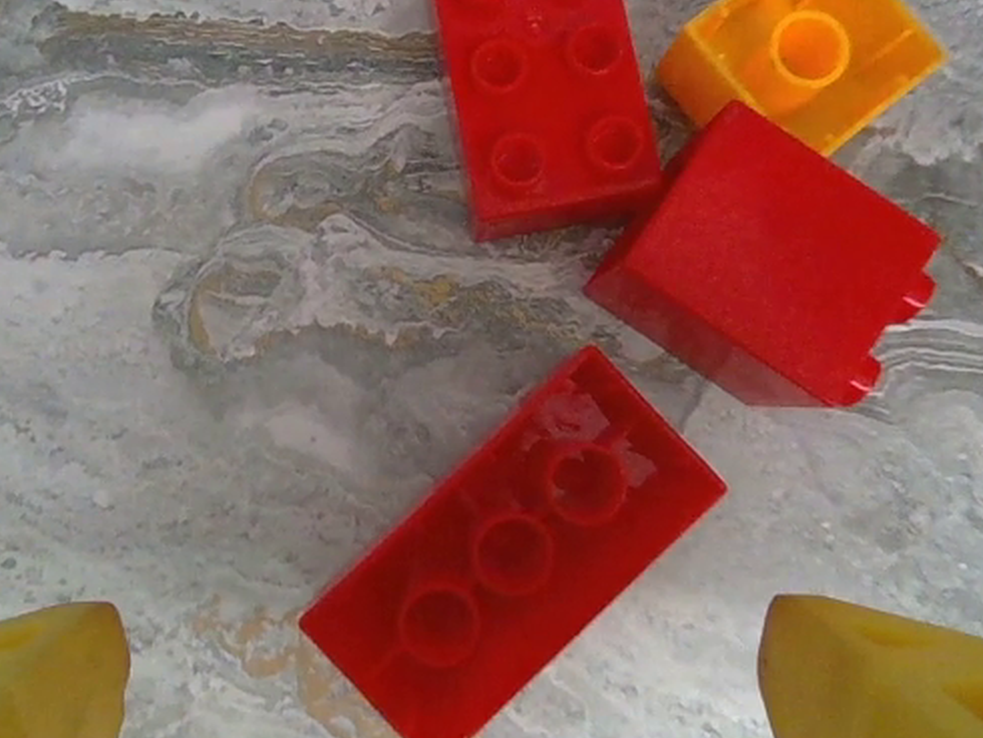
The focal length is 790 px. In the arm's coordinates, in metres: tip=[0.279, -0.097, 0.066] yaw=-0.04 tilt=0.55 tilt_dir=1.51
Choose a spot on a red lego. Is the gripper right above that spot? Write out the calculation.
Red lego: pixel (510, 558)
Spot straight below the gripper: (437, 591)
Gap right in the image: about 0.012 m
Gap up in the image: about 0.004 m
Image right, in the arm's axes = (cos(yaw), sin(yaw)) = (cos(-0.04), sin(-0.04)) = (0.999, -0.040)
Image up, in the arm's axes = (-sin(yaw), cos(yaw)) = (0.040, 0.999)
Move = gap right * image right + gap up * image up = 0.012 * (0.999, -0.040) + 0.004 * (0.040, 0.999) = (0.012, 0.004) m
New position = tip + move = (0.279, -0.097) + (0.012, 0.004) = (0.291, -0.093) m
Length of the move = sqrt(0.012^2 + 0.004^2) = 0.013 m
Lined up (within 0.02 m)? 0.013 < 0.02, so yes
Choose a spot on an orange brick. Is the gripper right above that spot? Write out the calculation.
Orange brick: pixel (801, 51)
Spot straight below the gripper: (437, 591)
Gap right in the image: about 0.061 m
Gap up in the image: about 0.090 m
Image right, in the arm's axes = (cos(yaw), sin(yaw)) = (cos(-0.04), sin(-0.04)) = (0.999, -0.040)
Image up, in the arm's axes = (-sin(yaw), cos(yaw)) = (0.040, 0.999)
Move = gap right * image right + gap up * image up = 0.061 * (0.999, -0.040) + 0.090 * (0.040, 0.999) = (0.065, 0.087) m
New position = tip + move = (0.279, -0.097) + (0.065, 0.087) = (0.344, -0.010) m
Length of the move = sqrt(0.065^2 + 0.087^2) = 0.109 m
Lined up (within 0.02 m)? 0.109 >= 0.02, so no
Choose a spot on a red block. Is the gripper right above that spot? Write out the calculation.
Red block: pixel (765, 257)
Spot straight below the gripper: (437, 591)
Gap right in the image: about 0.049 m
Gap up in the image: about 0.051 m
Image right, in the arm's axes = (cos(yaw), sin(yaw)) = (cos(-0.04), sin(-0.04)) = (0.999, -0.040)
Image up, in the arm's axes = (-sin(yaw), cos(yaw)) = (0.040, 0.999)
Move = gap right * image right + gap up * image up = 0.049 * (0.999, -0.040) + 0.051 * (0.040, 0.999) = (0.051, 0.049) m
New position = tip + move = (0.279, -0.097) + (0.051, 0.049) = (0.330, -0.048) m
Length of the move = sqrt(0.051^2 + 0.049^2) = 0.071 m
Lined up (within 0.02 m)? 0.071 >= 0.02, so no
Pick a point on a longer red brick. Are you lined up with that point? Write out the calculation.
Longer red brick: pixel (536, 47)
Spot straight below the gripper: (437, 591)
Gap right in the image: about 0.016 m
Gap up in the image: about 0.089 m
Image right, in the arm's axes = (cos(yaw), sin(yaw)) = (cos(-0.04), sin(-0.04)) = (0.999, -0.040)
Image up, in the arm's axes = (-sin(yaw), cos(yaw)) = (0.040, 0.999)
Move = gap right * image right + gap up * image up = 0.016 * (0.999, -0.040) + 0.089 * (0.040, 0.999) = (0.020, 0.088) m
New position = tip + move = (0.279, -0.097) + (0.020, 0.088) = (0.299, -0.009) m
Length of the move = sqrt(0.020^2 + 0.088^2) = 0.090 m
Lined up (within 0.02 m)? 0.090 >= 0.02, so no
